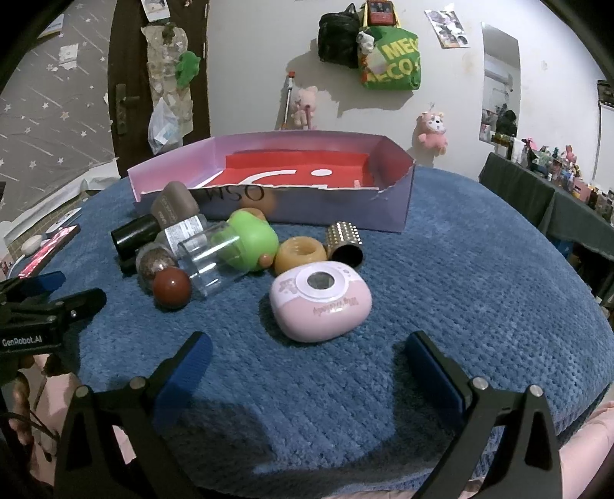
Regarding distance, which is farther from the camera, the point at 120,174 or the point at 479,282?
the point at 120,174

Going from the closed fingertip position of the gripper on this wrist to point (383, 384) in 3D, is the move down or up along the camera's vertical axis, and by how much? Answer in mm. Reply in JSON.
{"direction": "down", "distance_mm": 18}

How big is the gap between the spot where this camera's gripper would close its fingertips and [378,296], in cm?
4.8

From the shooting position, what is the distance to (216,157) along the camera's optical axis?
15.73 inches

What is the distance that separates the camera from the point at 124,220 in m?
0.252

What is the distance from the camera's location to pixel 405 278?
0.154m

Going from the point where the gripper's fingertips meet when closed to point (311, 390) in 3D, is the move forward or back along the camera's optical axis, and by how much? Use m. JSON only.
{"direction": "back", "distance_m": 0.035}

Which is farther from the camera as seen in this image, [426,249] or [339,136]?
[339,136]

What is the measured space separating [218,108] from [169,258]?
5.306 feet

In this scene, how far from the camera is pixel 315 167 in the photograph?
1.220 feet

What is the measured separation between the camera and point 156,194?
209 mm

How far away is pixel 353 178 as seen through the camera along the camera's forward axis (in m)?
0.323

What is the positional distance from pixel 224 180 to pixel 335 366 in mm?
337

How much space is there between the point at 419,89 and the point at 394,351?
1455 millimetres

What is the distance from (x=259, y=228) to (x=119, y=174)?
105.4cm

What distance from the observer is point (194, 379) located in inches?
3.36

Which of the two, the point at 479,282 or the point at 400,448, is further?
the point at 479,282

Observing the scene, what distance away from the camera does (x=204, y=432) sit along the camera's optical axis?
7.5 cm

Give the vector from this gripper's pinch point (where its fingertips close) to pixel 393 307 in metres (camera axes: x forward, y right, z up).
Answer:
(0.004, 0.051, 0.012)

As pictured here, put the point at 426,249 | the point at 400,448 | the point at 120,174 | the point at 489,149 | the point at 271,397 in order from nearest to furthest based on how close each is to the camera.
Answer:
the point at 400,448 → the point at 271,397 → the point at 426,249 → the point at 120,174 → the point at 489,149

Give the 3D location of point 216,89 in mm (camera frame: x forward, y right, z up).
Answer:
(1156, -612, 1185)

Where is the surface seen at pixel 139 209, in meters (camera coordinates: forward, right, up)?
(0.232, -0.209, 0.071)

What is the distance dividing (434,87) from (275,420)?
154.0 cm

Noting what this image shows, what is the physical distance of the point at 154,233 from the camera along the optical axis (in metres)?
0.174

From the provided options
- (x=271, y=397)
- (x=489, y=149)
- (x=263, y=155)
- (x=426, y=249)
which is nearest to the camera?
(x=271, y=397)

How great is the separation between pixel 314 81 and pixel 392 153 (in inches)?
48.22

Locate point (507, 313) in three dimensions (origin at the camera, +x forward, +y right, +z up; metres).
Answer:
(0.119, 0.141, -0.033)
